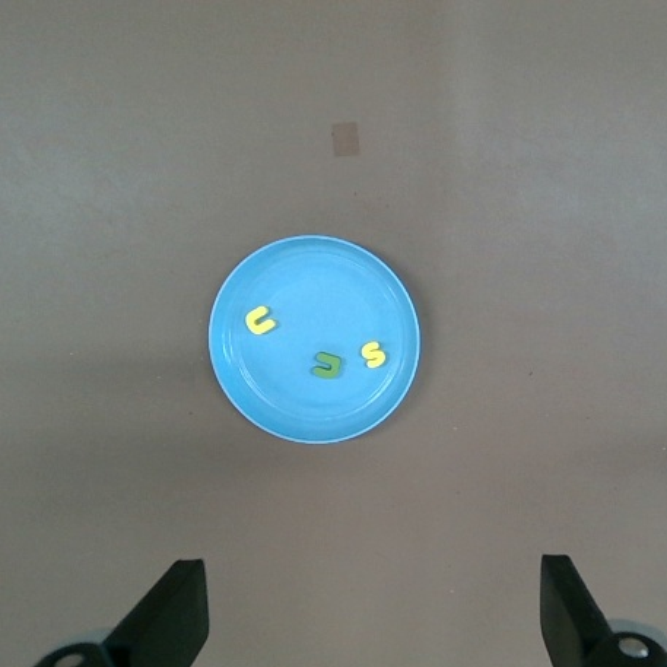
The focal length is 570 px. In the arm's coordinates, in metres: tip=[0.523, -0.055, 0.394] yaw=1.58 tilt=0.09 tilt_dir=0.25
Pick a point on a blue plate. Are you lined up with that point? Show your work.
Blue plate: at (314, 283)
Spot straight below the gripper: (393, 348)
Offset right in the picture ≈ -0.074 m
Offset up in the picture ≈ 0.064 m
Picture right, in the arm's axes = (cos(yaw), sin(yaw)) = (cos(1.58), sin(1.58)) = (-0.009, 1.000)
Picture up, in the arm's axes = (-sin(yaw), cos(yaw)) = (-1.000, -0.009)
Move = offset right × picture right + offset up × picture up = -0.074 × (-0.009, 1.000) + 0.064 × (-1.000, -0.009) = (-0.063, -0.075) m
Goal = tip + move = (0.523, -0.055) + (-0.063, -0.075) = (0.460, -0.130) m
Length of the move = √((-0.063)² + (-0.075)²) = 0.098 m
Lined up (within 0.02 m)? 0.098 ≥ 0.02, so no
